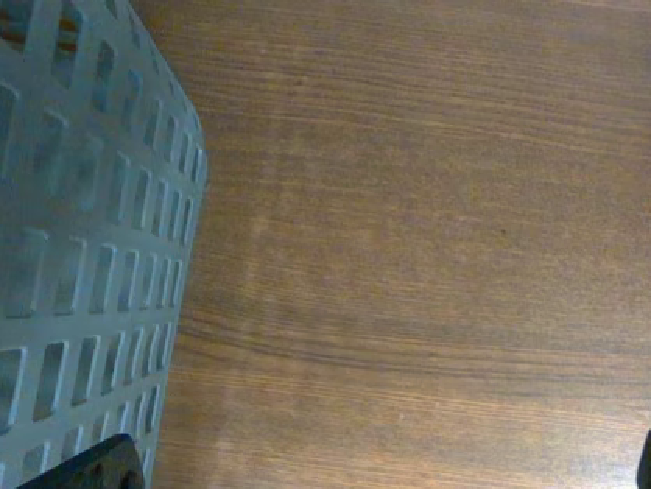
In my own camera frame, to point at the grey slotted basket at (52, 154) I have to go up.
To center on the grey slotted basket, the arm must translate left.
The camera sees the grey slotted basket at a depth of 177 millimetres.
